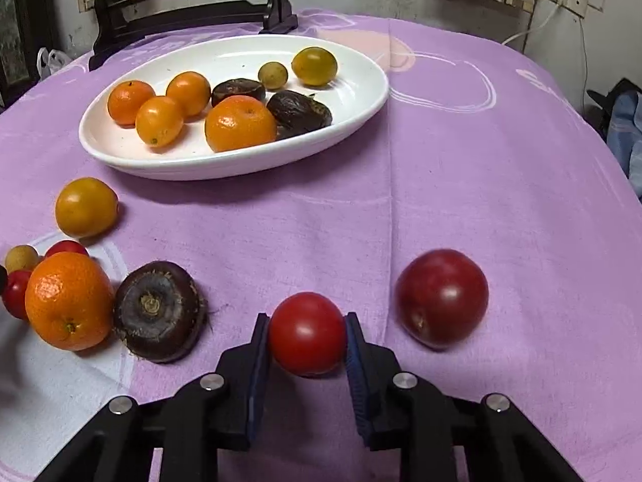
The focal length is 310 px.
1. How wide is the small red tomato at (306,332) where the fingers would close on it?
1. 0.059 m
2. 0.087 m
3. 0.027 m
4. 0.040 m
3
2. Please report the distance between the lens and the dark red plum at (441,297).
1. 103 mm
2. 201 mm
1
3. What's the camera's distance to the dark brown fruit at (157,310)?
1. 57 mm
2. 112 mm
2
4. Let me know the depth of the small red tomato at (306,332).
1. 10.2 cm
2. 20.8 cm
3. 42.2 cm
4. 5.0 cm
1
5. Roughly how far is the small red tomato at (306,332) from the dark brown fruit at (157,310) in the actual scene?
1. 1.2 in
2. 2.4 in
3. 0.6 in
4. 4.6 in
2
